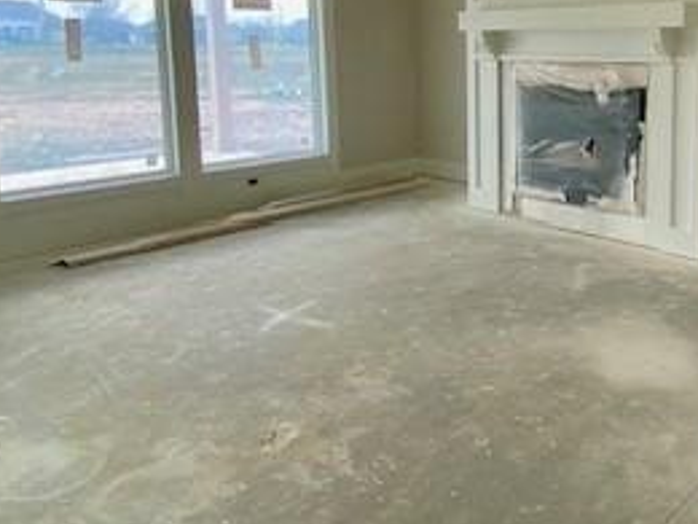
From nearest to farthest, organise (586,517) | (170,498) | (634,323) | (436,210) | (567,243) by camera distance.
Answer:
1. (586,517)
2. (170,498)
3. (634,323)
4. (567,243)
5. (436,210)

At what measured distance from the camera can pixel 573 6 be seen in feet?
13.0

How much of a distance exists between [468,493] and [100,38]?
383 cm

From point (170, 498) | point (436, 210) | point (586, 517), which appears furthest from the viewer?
point (436, 210)

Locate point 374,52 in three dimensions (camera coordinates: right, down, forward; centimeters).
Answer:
(22, -180, 596)

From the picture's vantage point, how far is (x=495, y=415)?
2.53 m

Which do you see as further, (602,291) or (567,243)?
(567,243)

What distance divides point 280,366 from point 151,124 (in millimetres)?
2638

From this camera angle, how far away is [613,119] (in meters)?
4.02

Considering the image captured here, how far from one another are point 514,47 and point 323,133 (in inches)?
76.5

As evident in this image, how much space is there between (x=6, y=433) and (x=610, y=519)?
6.60ft

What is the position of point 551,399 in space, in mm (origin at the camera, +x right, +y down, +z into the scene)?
(737, 481, 2570)

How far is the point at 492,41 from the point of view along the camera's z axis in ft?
15.2

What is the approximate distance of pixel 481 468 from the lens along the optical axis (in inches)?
89.1

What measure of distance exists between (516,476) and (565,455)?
18cm

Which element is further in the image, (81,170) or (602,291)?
(81,170)

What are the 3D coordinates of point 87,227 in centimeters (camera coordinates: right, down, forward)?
(-154, -28, 491)

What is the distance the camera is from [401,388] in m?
2.79

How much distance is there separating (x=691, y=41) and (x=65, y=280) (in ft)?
12.0

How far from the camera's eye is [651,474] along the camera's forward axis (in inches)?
83.5

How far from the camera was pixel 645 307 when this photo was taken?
3.20 meters

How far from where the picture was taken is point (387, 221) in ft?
16.5
